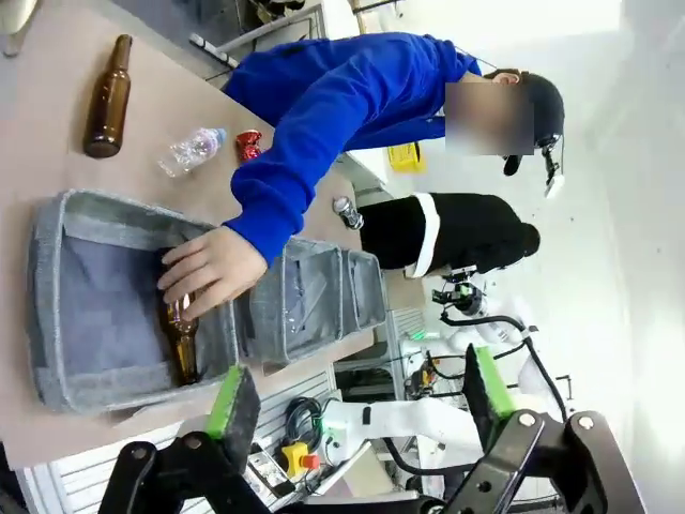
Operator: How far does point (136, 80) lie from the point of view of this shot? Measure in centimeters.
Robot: roughly 50.1 centimeters
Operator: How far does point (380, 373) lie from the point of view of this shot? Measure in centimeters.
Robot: roughly 233.0 centimeters
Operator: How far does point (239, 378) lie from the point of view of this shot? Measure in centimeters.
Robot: roughly 12.6 centimeters
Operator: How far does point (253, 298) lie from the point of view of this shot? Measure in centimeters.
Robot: roughly 63.7 centimeters
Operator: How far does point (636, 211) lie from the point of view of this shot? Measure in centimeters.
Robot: roughly 264.0 centimeters
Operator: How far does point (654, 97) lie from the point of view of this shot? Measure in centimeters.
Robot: roughly 197.0 centimeters
